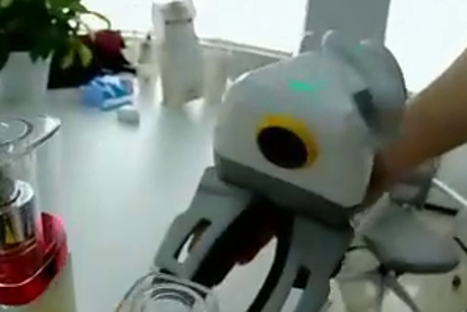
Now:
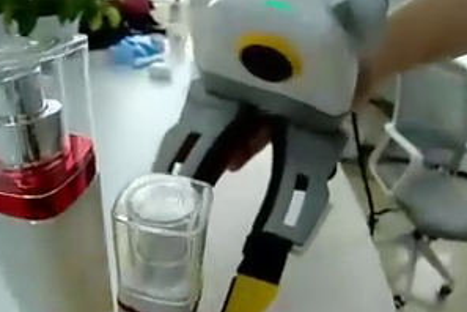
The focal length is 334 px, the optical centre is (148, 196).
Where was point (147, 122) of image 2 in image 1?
[115, 170]
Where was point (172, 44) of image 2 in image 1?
[141, 86]
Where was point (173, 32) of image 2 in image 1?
[143, 72]
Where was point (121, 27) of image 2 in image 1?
[92, 66]
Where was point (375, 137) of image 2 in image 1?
hidden
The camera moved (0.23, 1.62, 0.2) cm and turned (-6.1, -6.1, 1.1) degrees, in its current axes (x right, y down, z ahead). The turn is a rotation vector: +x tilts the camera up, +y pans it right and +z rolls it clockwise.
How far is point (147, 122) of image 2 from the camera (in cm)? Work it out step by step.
Match in image 1: (115, 170)
Lens distortion: small
Corrected for the turn = (115, 170) rotated by (6.1, 6.1, -1.1) degrees = (150, 134)
Parallax in y = 134 - 122 = 12 px
Pixels from centre = 134 - 196 = -62 px
Depth = (focal length * move down - pixels from centre * move ahead) / parallax = (334 * 1.62 - (-62) * 0.2) / 12 = (541.08 - (-12.4)) / 12 = 553.48 / 12 = 46.1 cm
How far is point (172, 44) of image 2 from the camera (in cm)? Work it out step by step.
Match in image 1: (141, 86)
Lens distortion: too large to triangulate
Depth ≈ 93.2 cm
